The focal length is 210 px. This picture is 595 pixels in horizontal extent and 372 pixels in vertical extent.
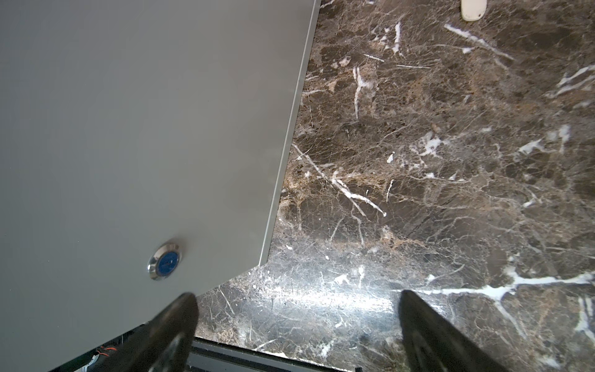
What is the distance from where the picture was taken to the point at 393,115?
0.894 ft

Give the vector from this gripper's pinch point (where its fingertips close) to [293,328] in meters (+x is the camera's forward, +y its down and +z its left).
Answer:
(0.202, 0.142, 0.005)

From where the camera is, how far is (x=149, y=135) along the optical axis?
5.24 inches

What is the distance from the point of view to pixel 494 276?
223mm

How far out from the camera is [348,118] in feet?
0.961

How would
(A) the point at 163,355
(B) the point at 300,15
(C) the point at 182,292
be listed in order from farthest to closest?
(B) the point at 300,15 > (C) the point at 182,292 > (A) the point at 163,355

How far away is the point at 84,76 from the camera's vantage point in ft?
0.328

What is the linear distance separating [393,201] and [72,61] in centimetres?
29.0

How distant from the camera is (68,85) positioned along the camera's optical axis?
3.78 inches

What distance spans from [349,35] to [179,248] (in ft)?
1.087

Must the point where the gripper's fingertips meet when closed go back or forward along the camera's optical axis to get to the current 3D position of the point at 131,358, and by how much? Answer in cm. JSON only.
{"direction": "back", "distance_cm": 3.4}

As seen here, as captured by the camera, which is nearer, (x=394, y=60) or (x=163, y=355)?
(x=163, y=355)

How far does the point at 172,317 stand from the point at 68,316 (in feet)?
0.279

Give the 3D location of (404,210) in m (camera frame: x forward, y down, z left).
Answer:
(0.259, 0.030, -0.133)

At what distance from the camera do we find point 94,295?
12.0 centimetres

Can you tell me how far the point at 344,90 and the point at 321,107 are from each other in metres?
0.038

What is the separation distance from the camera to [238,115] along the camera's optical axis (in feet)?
0.679

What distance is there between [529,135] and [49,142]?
1.255 ft

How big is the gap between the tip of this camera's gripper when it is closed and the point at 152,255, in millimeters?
116

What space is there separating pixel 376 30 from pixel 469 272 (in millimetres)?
309

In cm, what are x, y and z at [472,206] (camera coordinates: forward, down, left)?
(23.5, 2.4, -19.7)

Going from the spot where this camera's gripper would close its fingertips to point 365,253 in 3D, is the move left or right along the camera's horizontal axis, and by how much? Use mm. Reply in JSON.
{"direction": "right", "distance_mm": 89}

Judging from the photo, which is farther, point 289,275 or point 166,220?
point 289,275

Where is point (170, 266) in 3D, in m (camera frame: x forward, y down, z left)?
(0.159, 0.059, 0.097)

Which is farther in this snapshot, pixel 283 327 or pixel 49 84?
pixel 283 327

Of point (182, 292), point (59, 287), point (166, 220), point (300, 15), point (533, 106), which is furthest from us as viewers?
point (300, 15)

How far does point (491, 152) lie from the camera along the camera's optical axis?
9.17 inches
